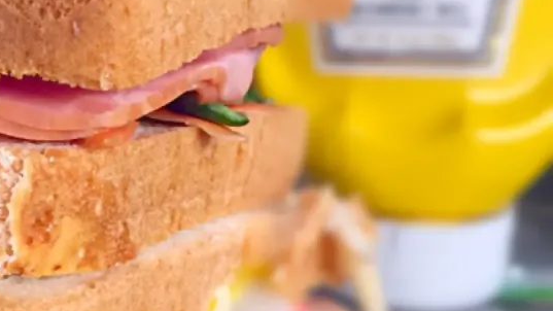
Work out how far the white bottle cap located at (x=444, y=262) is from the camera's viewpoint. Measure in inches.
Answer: 20.0 in.
